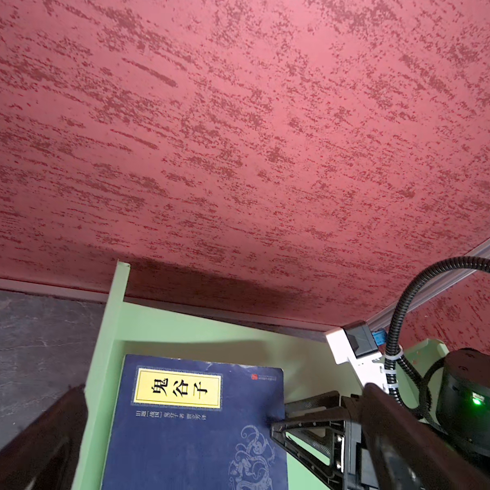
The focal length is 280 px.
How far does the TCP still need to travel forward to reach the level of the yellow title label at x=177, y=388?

approx. 0.134 m

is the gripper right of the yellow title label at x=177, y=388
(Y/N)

Y

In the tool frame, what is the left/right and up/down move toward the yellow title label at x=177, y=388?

left by 0.048 m, down by 0.174 m

